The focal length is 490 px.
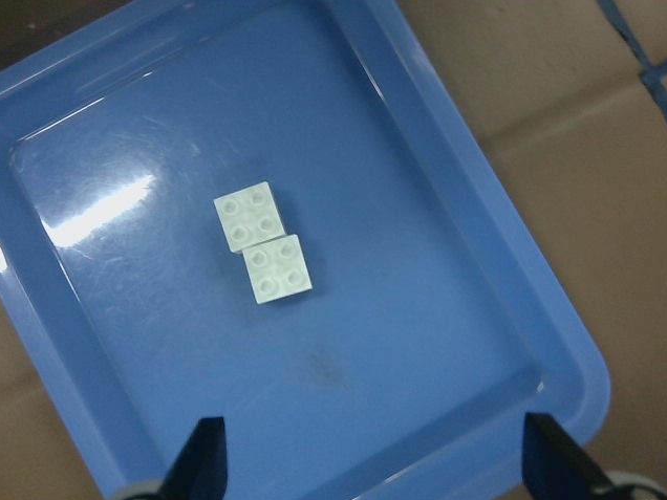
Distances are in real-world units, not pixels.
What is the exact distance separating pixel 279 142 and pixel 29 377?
20.4cm

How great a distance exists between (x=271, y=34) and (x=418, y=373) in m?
0.23

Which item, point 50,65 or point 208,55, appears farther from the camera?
point 208,55

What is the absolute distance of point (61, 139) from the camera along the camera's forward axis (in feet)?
0.98

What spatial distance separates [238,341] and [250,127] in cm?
12.9

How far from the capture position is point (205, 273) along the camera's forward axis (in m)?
0.29

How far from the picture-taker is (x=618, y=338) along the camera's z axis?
0.29 metres

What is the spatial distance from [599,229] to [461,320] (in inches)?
3.92

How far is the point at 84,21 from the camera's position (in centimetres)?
30.5

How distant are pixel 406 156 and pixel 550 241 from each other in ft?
0.33

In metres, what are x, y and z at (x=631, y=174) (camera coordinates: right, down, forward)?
(0.181, -0.046, 0.294)

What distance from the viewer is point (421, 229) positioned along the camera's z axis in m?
0.29

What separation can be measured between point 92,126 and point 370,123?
170mm

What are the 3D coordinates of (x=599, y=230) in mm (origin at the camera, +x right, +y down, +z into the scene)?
(159, -12, 291)

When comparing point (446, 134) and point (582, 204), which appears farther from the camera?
point (582, 204)

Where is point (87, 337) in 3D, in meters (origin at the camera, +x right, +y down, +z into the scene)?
(-0.143, 0.051, 0.284)

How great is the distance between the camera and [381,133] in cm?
29.6

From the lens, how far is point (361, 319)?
0.29 m

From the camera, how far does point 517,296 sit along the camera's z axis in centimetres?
27.5

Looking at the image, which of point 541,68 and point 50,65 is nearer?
point 50,65

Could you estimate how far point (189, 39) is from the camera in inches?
11.76
